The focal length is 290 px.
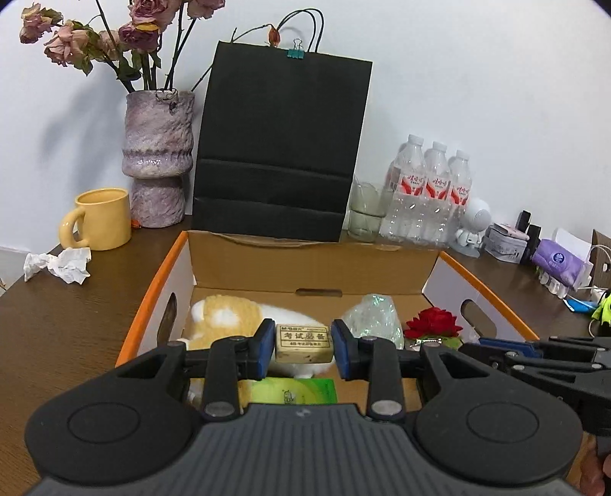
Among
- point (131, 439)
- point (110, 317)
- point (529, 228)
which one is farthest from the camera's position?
point (529, 228)

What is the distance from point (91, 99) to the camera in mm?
424

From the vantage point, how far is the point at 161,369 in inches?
2.89

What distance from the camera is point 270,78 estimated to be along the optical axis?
14.96 inches

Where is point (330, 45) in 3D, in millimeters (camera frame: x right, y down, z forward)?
(52, -410, 443)

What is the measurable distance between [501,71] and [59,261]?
0.960 meters

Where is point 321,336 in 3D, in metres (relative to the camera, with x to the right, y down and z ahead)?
(0.009, 0.040, 0.137)

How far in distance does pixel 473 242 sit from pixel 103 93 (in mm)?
911

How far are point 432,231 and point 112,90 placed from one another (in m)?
0.776

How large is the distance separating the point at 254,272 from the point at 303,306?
0.225 ft

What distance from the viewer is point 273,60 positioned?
37.0cm

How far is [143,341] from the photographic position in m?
0.154

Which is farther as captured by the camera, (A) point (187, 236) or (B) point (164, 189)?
(B) point (164, 189)

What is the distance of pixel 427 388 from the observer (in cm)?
7.6

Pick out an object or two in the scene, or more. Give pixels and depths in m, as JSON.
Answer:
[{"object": "tan eraser", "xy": [304, 343], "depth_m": 0.133}, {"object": "open cardboard box", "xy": [306, 267], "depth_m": 0.335}, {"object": "black paper bag", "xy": [279, 153], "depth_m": 0.426}, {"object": "yellow mug", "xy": [99, 219], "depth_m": 0.338}]

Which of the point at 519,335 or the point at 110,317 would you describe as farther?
the point at 110,317

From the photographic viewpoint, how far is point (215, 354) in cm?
8.7

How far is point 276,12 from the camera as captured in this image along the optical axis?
399mm
